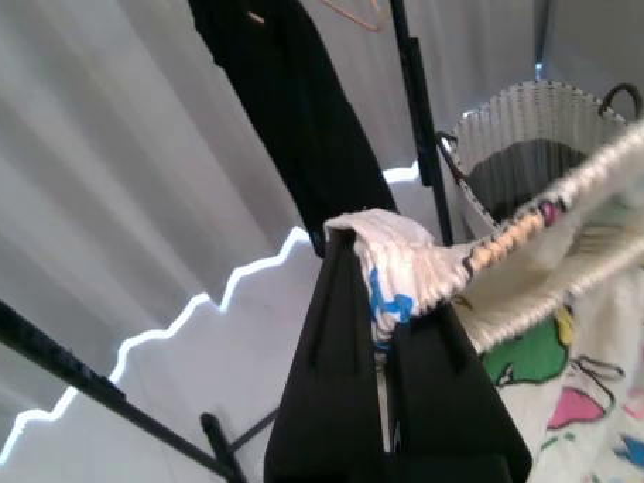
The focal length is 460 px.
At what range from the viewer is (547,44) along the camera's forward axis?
161.2 centimetres

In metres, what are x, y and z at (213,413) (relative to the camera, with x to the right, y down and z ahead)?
(-0.288, 0.460, 1.223)

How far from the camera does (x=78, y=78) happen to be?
3.339 feet

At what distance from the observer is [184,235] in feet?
4.508

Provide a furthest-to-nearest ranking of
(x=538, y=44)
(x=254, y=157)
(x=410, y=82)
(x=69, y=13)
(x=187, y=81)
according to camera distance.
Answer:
1. (x=538, y=44)
2. (x=254, y=157)
3. (x=187, y=81)
4. (x=69, y=13)
5. (x=410, y=82)

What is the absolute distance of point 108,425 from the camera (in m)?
1.275

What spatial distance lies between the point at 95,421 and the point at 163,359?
24.1 cm

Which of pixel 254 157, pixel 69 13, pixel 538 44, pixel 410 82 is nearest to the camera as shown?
pixel 410 82

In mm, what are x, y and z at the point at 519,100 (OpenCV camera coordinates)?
(460, -327, 1063)

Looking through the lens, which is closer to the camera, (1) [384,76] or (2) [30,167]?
(2) [30,167]

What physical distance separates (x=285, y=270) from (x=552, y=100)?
2.873 feet

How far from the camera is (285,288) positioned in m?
1.421

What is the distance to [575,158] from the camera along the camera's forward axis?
105.4cm

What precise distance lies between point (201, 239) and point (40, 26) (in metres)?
0.676

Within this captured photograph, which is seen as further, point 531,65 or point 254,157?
point 531,65

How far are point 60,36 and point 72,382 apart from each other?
71.3 centimetres

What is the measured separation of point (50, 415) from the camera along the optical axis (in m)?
1.342

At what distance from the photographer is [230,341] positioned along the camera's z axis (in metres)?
1.353

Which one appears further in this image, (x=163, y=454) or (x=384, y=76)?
(x=384, y=76)

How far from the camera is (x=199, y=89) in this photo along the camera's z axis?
117.1 cm

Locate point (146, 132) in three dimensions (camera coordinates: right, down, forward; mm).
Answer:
(-442, -275, 1162)

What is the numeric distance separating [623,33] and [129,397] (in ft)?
6.030

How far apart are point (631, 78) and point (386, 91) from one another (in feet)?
2.526
